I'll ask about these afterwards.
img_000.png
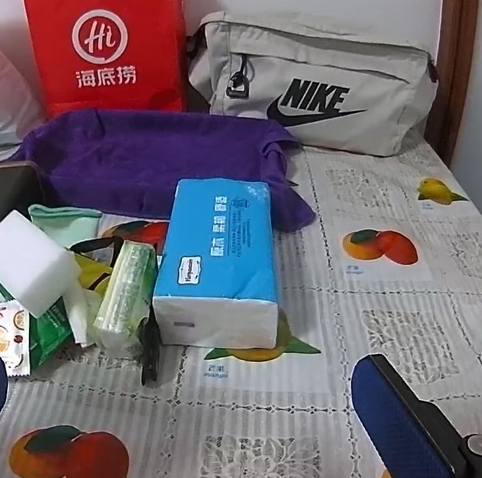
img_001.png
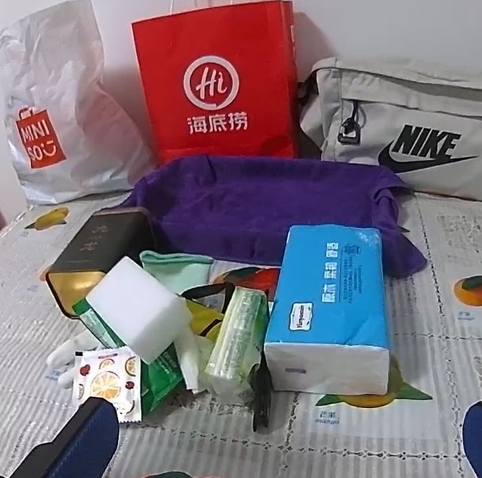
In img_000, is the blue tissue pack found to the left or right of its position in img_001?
left

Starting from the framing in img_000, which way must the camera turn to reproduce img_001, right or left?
left

